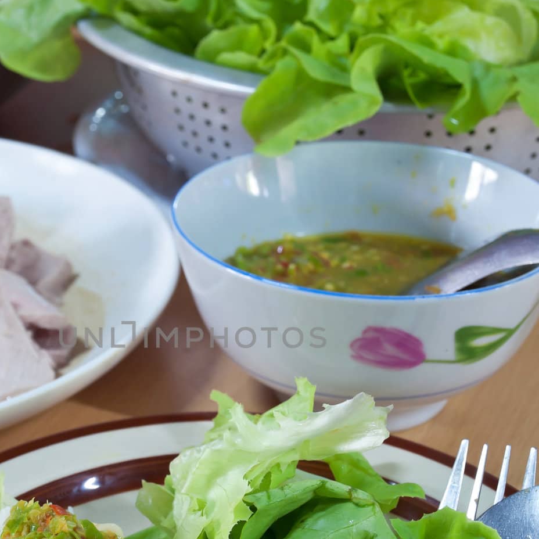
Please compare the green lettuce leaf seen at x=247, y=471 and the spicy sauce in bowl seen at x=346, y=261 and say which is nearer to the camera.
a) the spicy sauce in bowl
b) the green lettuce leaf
b
